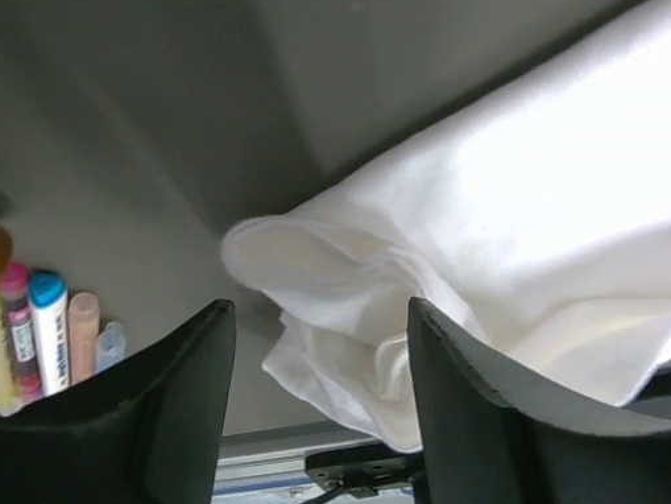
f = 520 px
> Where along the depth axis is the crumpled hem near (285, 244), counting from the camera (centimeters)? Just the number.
16.7
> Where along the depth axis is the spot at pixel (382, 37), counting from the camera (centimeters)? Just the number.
12.4
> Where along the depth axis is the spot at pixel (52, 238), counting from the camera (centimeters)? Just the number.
17.2
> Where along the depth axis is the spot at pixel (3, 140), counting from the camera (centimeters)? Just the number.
14.0
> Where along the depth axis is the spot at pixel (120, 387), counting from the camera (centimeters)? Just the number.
8.3
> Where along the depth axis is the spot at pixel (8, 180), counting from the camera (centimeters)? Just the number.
15.1
